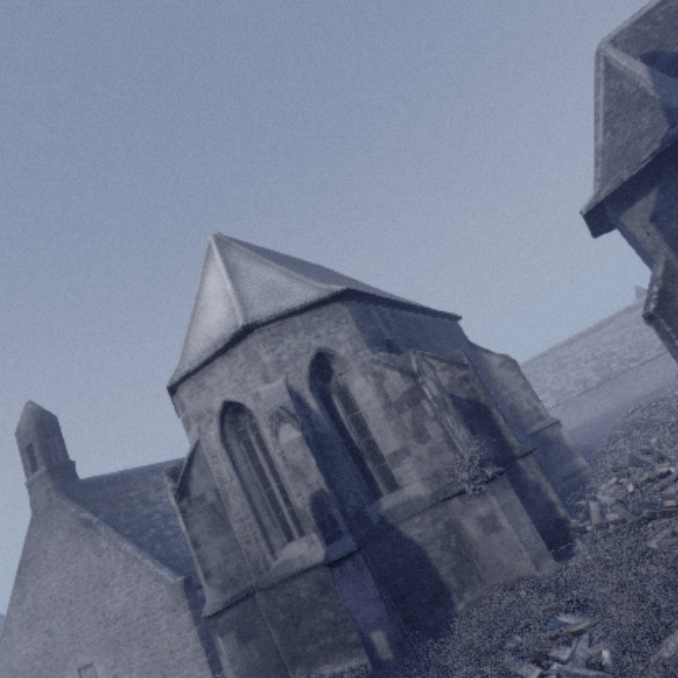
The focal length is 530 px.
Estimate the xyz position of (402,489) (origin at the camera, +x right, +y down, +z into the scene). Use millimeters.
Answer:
(1339, 3396, 12292)

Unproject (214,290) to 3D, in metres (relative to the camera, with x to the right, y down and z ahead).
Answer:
(-3.60, -1.38, 14.61)

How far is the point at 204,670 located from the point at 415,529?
384 inches

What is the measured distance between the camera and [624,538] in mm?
10793

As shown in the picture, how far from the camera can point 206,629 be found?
16867 mm

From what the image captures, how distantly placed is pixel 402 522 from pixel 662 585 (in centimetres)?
466

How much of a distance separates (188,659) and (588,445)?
27757 millimetres

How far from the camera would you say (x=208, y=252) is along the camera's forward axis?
16059 mm

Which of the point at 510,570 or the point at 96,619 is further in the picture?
the point at 96,619

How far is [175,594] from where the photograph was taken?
17.0 meters

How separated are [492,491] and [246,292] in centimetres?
753

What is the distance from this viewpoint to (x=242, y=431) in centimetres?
1293

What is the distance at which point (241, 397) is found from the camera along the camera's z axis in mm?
12442

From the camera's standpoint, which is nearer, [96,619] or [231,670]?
[231,670]

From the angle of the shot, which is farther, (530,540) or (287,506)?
(287,506)

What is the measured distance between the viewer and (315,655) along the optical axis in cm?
1122

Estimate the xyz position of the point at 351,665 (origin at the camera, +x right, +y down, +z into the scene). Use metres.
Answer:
(0.16, 6.55, 10.90)

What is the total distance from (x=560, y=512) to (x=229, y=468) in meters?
8.02

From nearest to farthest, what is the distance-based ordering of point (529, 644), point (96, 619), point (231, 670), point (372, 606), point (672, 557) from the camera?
point (529, 644) < point (672, 557) < point (372, 606) < point (231, 670) < point (96, 619)

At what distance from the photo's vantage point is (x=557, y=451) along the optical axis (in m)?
20.5

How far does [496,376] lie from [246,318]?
479 inches

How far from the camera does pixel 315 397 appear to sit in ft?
40.3

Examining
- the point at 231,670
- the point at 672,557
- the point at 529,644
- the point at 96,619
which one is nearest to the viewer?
the point at 529,644
